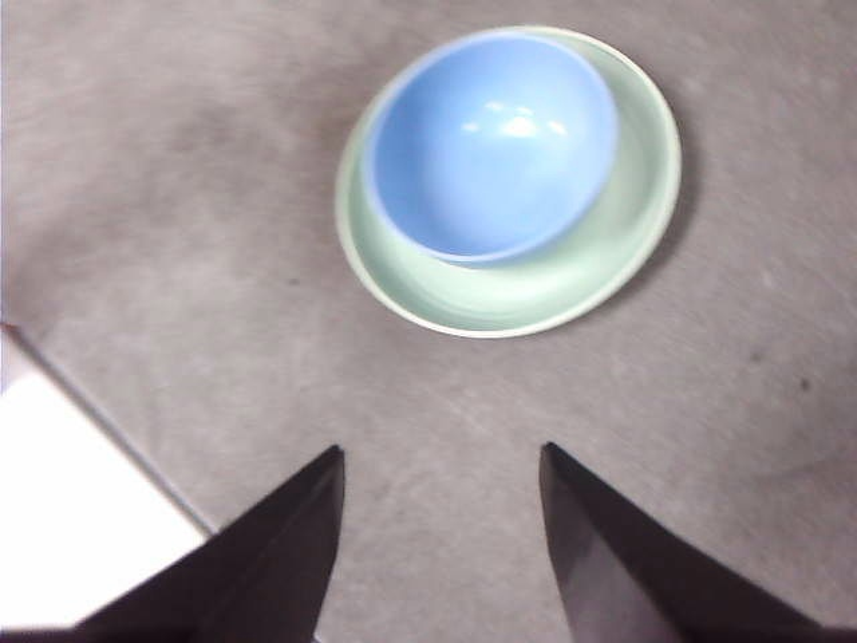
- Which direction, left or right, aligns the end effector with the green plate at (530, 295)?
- That's right.
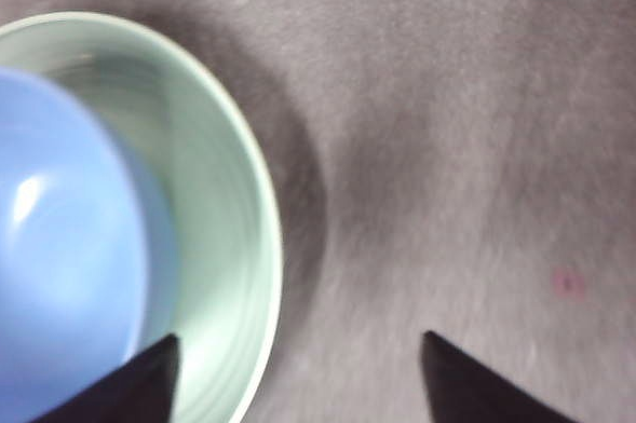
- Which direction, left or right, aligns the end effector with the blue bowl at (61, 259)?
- That's left.
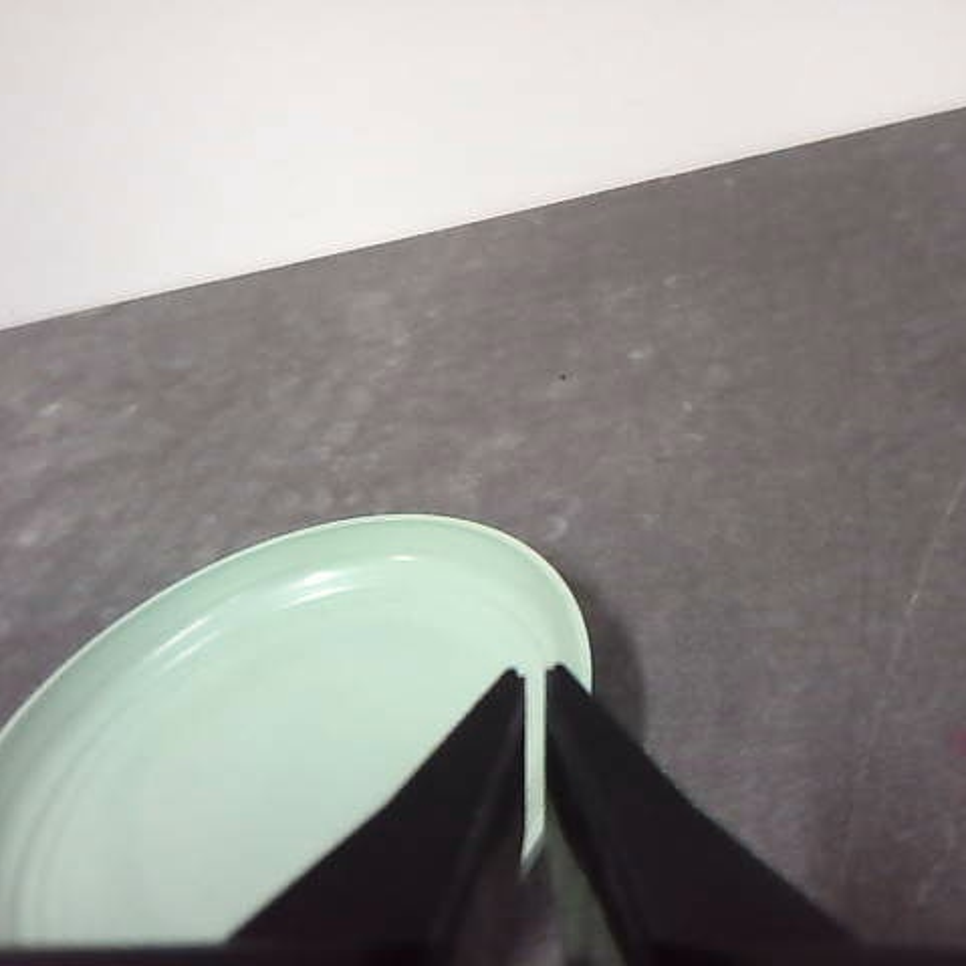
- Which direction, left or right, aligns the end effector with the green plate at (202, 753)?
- That's left.
